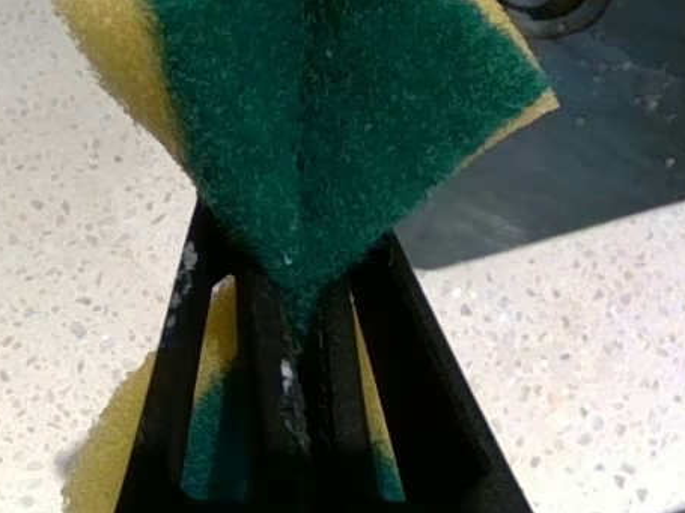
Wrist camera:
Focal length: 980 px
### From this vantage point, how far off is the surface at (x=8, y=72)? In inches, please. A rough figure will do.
about 14 in

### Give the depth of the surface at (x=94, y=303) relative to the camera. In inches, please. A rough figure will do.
about 12 in

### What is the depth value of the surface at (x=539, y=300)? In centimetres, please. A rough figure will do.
about 34 cm

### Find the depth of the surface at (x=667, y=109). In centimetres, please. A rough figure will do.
about 69 cm

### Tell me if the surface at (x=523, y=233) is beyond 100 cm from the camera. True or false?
false

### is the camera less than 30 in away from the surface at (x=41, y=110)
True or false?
true

